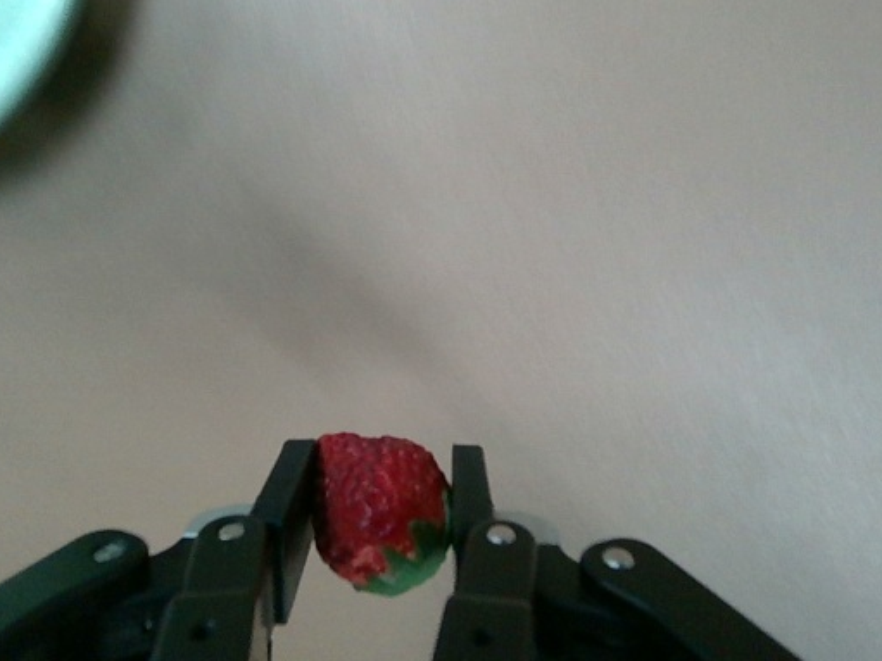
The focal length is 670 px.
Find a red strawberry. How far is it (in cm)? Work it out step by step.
Location: (378, 511)
Opposite edges: (383, 437), (383, 594)
Apparent size = 594 − 437 = 157 px
Real size ≈ 3.2 cm
Distance = focal length × real size ÷ apparent size = 670 × 3.2 ÷ 157 = 13.7 cm
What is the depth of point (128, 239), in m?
0.26
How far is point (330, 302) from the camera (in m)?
0.25
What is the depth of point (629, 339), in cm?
23.9
